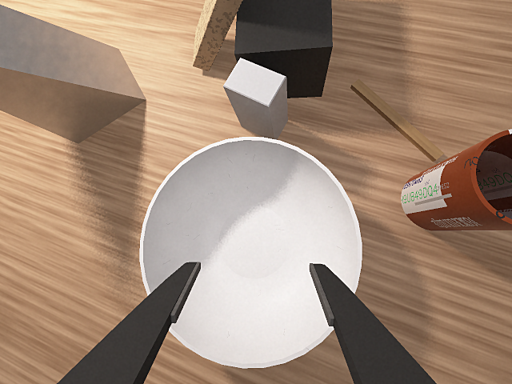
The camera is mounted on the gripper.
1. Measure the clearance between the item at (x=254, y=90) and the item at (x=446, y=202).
13.0 centimetres
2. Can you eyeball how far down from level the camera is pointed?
77 degrees
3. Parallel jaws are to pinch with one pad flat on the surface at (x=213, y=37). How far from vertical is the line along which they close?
90 degrees
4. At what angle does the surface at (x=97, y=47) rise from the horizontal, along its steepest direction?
60 degrees
